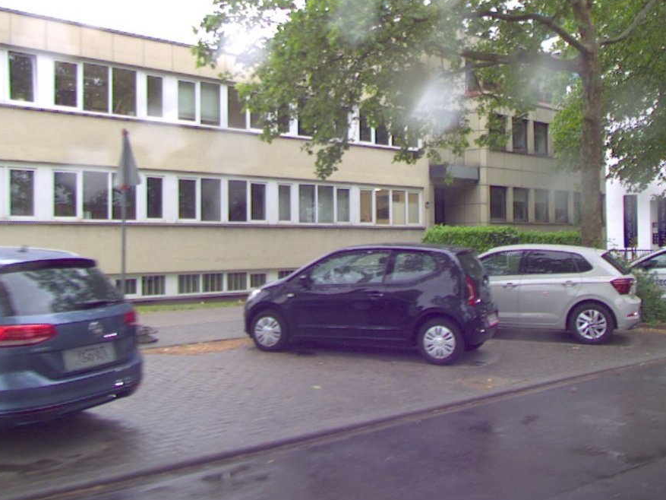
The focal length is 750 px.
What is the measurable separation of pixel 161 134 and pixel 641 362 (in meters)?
15.0

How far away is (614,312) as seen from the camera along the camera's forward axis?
36.9 feet

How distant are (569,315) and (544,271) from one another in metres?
0.72

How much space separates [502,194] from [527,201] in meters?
1.34

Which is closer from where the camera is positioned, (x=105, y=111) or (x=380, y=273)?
(x=380, y=273)

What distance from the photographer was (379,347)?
10653 mm

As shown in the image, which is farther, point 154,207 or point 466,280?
point 154,207

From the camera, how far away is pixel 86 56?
64.4 ft

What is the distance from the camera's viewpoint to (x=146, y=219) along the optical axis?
68.4 feet

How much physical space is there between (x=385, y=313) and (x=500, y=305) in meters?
1.53

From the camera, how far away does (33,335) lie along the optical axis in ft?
17.1

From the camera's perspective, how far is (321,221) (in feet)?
83.2

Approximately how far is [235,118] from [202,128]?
3519 millimetres

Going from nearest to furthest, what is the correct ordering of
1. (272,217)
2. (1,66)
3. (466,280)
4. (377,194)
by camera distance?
(466,280)
(1,66)
(272,217)
(377,194)

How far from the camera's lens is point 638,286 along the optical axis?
13.7 meters

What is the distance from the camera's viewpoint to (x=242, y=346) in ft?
34.2

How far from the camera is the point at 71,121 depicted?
19230 mm

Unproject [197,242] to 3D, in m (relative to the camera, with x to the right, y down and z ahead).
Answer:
(-3.98, -0.22, 21.87)

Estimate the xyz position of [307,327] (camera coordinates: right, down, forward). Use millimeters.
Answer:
(-358, 1006, 10200)

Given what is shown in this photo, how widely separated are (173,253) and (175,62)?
5.27m

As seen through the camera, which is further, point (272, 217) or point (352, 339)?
point (272, 217)

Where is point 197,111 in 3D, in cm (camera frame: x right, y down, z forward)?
(-401, -394, 2202)

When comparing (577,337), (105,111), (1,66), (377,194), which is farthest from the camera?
(377,194)
